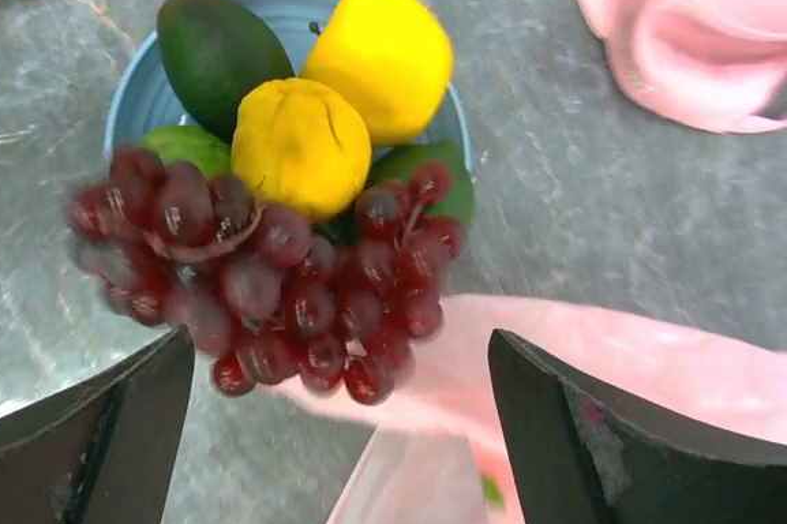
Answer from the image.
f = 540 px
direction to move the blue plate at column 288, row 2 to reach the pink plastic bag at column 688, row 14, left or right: right
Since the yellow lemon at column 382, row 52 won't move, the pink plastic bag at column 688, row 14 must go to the left in the image to meet it.
